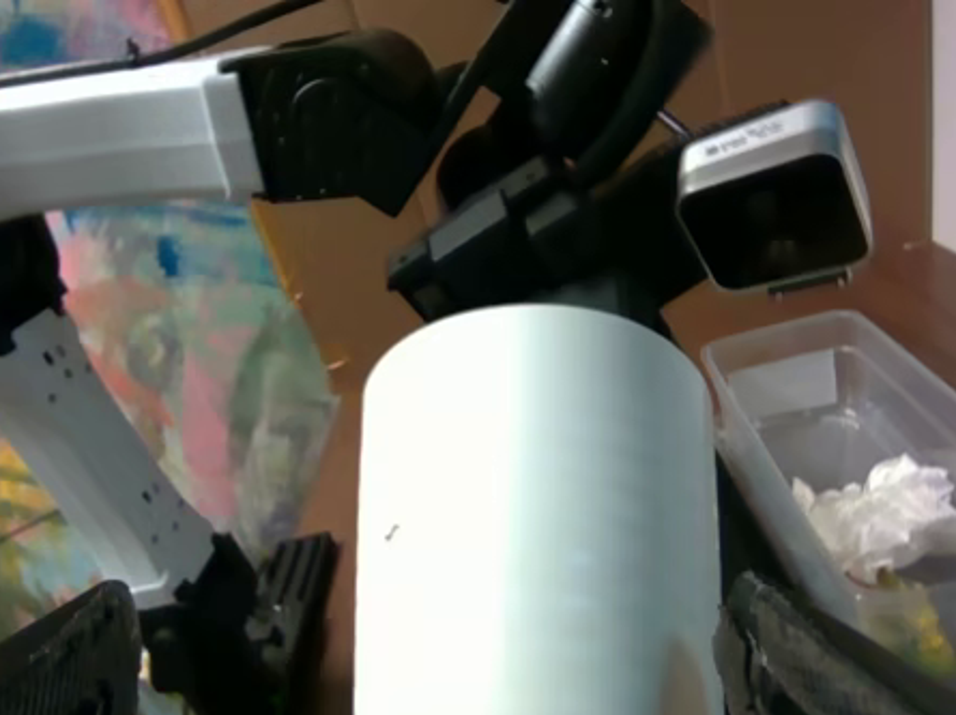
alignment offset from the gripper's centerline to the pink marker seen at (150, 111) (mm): not visible
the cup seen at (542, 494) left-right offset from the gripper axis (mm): right: 20
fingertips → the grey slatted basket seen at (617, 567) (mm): not found
